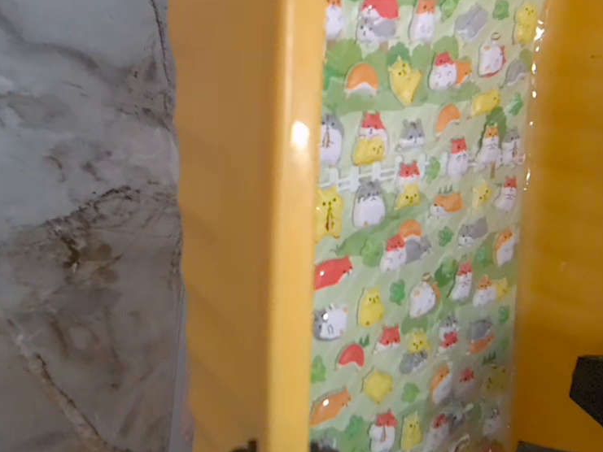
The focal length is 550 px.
Input: Depth of the spot at x=382, y=393 from the viewer, in inches?
Output: 5.9in
Input: Depth of the spot at x=447, y=23 from the viewer, in inches?
Output: 5.4in
Input: Depth of the spot at x=132, y=149 from the viewer, in inches?
Output: 8.7in
Input: Depth of the spot at x=428, y=196 from the viewer, in inches?
Output: 5.9in
Input: Depth of the spot at x=76, y=388 from the viewer, in inches?
Output: 7.3in
